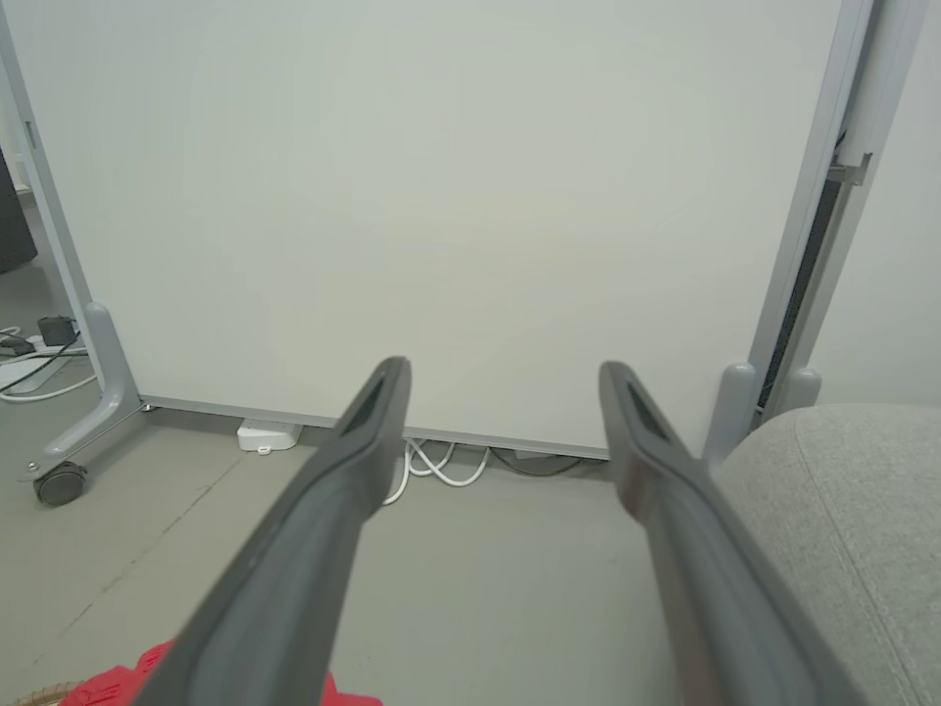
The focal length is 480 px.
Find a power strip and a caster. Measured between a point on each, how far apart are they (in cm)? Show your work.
Power strip: at (267, 433), depth ≈ 82.3 cm
Caster: at (61, 483), depth ≈ 69.1 cm
Offset in the image plane ≈ 25.9 cm
Depth offset = 82.3 − 69.1 = 13.2 cm
Straight-line distance = √(offset in the image plane² + depth offset²) = √(25.9² + 13.2²) = 29.1 cm
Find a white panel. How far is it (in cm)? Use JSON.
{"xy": [434, 196], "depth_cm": 59.0}
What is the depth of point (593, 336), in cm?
64.5
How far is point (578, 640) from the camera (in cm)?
54.9
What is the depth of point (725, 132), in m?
0.511
